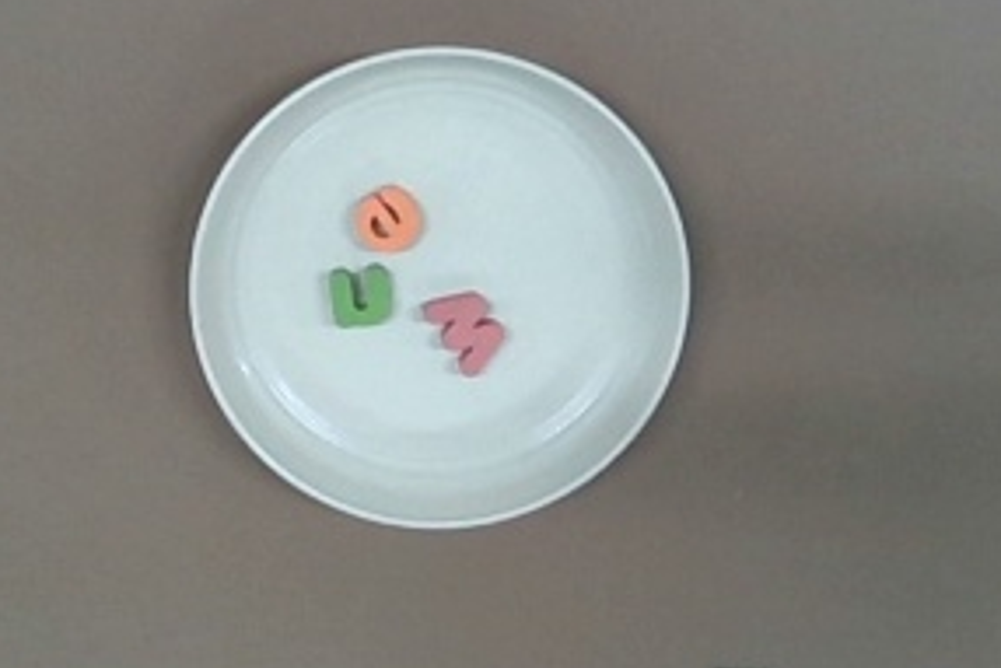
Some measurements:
[request] will need to grip the beige plate at 320,410, how wide is it
[reply] 20.0 centimetres
[request] Find the depth of the beige plate at 320,410.
[reply] 56.7 centimetres
